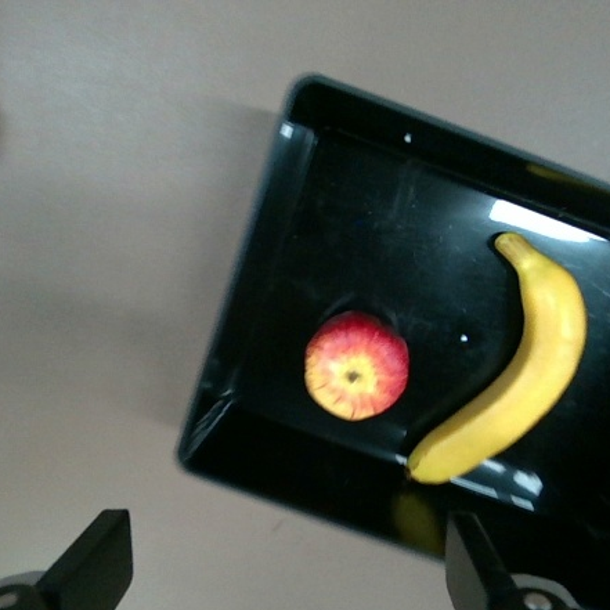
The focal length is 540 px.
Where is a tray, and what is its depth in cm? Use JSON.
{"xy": [383, 204], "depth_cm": 37.5}
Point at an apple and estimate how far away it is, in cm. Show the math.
Position in the image: (356, 356)
Edge pixels: (312, 337), (399, 396)
Size in the image = √((399 - 312)² + (396 - 337)²) = 105 px
Real size ≈ 6.7 cm
Distance from the camera = focal length · real size / size in the image = 540 · 6.7 / 105 = 34.5 cm
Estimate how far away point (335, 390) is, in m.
0.340
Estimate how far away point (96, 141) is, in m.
0.381
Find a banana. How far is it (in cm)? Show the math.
Position in the image: (541, 370)
Edge pixels: (470, 469), (553, 261)
Size in the image = √((553 - 470)² + (469 - 261)²) = 224 px
Real size ≈ 15.1 cm
Distance from the camera = focal length · real size / size in the image = 540 · 15.1 / 224 = 36.4 cm
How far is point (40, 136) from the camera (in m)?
0.383
